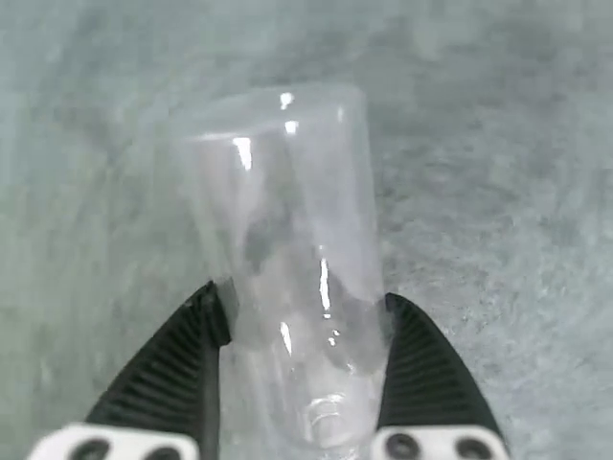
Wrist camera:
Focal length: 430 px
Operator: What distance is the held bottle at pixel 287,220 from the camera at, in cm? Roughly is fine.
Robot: Looks like 14 cm.
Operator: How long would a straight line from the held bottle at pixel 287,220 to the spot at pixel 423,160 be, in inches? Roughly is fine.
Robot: Approximately 2 in.
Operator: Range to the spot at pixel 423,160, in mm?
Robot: 153 mm, roughly.
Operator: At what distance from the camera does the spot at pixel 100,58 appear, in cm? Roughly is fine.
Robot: 13 cm from the camera.
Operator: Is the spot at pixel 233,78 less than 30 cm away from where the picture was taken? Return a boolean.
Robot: true
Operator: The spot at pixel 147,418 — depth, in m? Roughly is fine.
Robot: 0.08 m from the camera.
